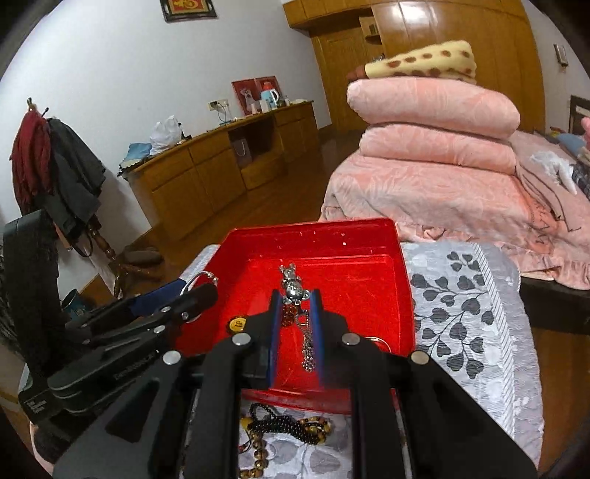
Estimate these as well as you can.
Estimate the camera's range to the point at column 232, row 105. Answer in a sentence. That's 204.8 centimetres.
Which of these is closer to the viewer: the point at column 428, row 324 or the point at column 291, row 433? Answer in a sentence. The point at column 291, row 433 sits closer.
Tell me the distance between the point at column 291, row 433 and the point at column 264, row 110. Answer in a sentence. They're about 235.1 centimetres apart.
